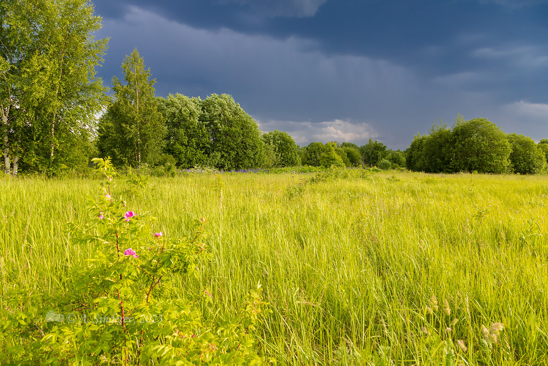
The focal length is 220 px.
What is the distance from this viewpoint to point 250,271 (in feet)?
7.61

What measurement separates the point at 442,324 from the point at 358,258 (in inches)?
38.4

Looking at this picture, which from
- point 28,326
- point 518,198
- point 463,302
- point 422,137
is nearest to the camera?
point 28,326

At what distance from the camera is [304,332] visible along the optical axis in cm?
157

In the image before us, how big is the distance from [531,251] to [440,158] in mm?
37244

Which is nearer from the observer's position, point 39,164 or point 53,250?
point 53,250

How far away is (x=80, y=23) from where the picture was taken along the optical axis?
13.7 m

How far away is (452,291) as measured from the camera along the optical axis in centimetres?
197

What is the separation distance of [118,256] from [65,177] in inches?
599

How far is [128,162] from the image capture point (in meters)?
19.3

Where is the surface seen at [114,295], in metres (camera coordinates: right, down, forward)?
(-0.93, 0.66, 1.26)

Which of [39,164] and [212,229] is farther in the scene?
[39,164]

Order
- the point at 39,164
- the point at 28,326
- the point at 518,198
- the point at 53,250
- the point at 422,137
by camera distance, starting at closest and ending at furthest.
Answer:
1. the point at 28,326
2. the point at 53,250
3. the point at 518,198
4. the point at 39,164
5. the point at 422,137

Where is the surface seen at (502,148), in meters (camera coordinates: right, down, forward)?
(29.83, -4.50, 28.12)

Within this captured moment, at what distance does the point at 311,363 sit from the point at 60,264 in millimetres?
2940

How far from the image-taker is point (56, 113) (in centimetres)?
1305

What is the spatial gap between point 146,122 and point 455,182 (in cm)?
2244

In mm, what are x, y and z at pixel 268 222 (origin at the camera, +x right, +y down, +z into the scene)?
(-91, 685, 3738)

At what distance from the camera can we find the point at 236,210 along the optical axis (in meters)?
4.62

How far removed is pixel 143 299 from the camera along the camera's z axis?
130 cm

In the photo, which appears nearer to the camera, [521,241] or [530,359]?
[530,359]

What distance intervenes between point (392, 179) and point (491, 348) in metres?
10.1

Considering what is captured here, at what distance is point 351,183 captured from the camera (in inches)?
340
